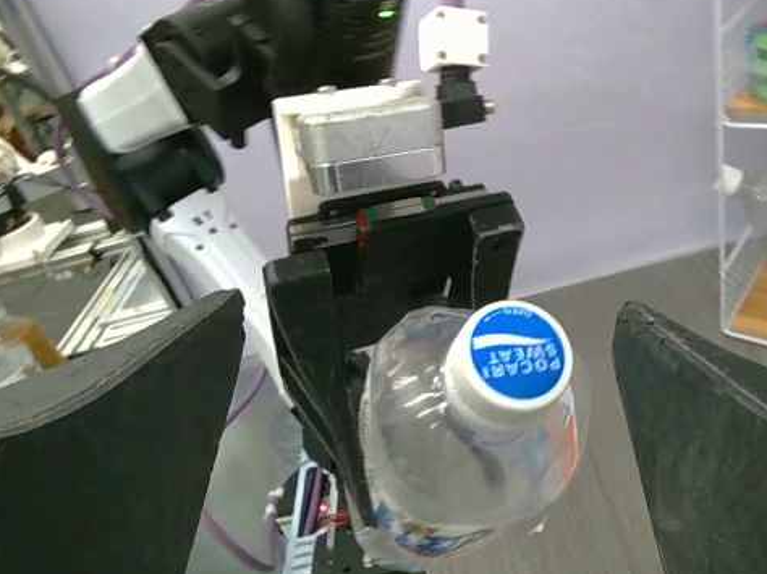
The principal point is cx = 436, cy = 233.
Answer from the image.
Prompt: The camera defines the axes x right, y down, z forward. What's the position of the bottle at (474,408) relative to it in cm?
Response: (1.0, 4.3, 15.6)

